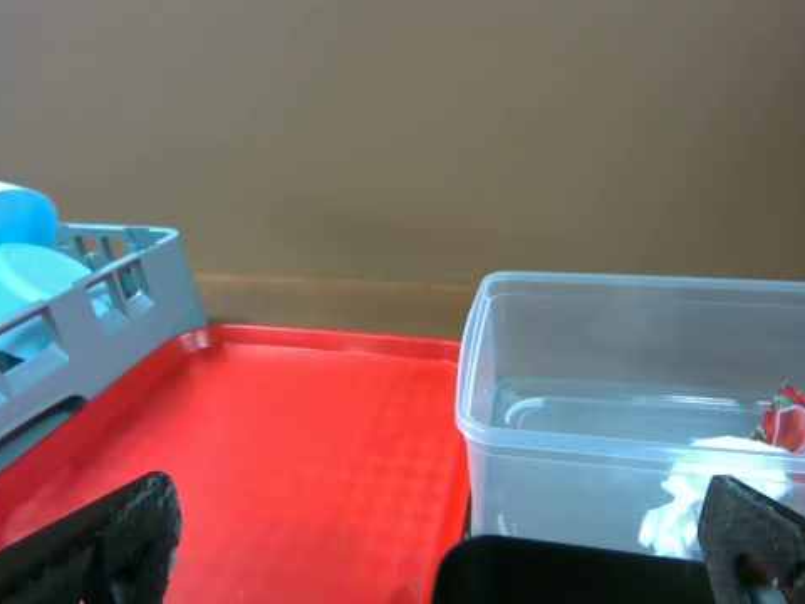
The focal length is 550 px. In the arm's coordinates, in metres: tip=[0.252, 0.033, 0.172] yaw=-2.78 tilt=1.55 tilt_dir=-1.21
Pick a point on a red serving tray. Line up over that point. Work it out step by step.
Red serving tray: at (294, 425)
Where the gripper would land: below the image
Offset right in the image: about -0.113 m
Offset up in the image: about 0.253 m
Image right, in the arm's axes = (cos(yaw), sin(yaw)) = (cos(-2.78), sin(-2.78)) = (-0.935, -0.354)
Image up, in the arm's axes = (-sin(yaw), cos(yaw)) = (0.354, -0.935)
Move = offset right * image right + offset up * image up = -0.113 * (-0.935, -0.354) + 0.253 * (0.354, -0.935) = (0.195, -0.197) m
New position = tip + move = (0.252, 0.033) + (0.195, -0.197) = (0.447, -0.164) m
Length of the move = sqrt(0.195^2 + (-0.197)^2) = 0.277 m
Lined up before the move (within 0.02 m)? 0.277 >= 0.02, so no
